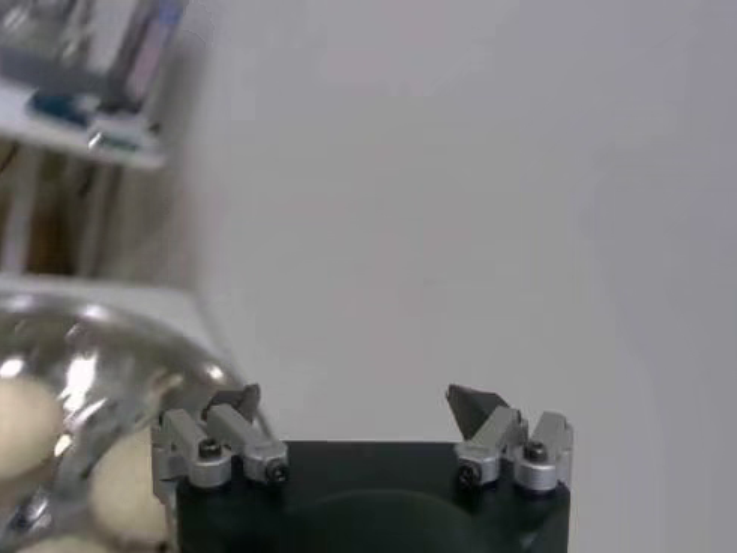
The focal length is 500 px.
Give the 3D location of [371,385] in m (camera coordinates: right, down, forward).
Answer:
(0.002, 0.113, 0.516)

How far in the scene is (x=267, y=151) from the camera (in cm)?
75.5

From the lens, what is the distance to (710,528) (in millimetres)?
289

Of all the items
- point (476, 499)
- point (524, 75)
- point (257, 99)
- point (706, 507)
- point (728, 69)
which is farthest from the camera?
point (257, 99)

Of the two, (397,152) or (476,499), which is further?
(397,152)

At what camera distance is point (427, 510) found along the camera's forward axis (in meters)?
0.131

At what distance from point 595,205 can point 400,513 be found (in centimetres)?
30.4

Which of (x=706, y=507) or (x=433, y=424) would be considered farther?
(x=433, y=424)

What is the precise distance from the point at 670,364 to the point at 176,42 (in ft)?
4.053

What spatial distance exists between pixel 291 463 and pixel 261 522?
2.9 centimetres

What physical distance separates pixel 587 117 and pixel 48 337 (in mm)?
451

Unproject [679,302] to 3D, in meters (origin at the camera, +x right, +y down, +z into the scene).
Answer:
(0.190, 0.016, 0.318)

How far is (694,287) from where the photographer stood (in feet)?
1.028

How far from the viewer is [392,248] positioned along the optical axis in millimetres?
517

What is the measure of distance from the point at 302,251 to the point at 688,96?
1.433 ft

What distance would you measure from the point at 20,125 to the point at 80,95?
25.1cm

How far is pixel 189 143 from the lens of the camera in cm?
101.8

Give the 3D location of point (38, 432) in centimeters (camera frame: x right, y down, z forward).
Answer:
(-22.2, 10.4, 31.5)

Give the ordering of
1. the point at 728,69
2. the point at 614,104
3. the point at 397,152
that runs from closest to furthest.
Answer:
1. the point at 728,69
2. the point at 614,104
3. the point at 397,152

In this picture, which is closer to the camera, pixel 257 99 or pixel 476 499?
pixel 476 499

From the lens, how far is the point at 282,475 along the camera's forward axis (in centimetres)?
14.1

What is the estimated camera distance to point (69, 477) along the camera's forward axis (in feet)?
1.067

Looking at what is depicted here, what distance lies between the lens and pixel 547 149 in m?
0.402
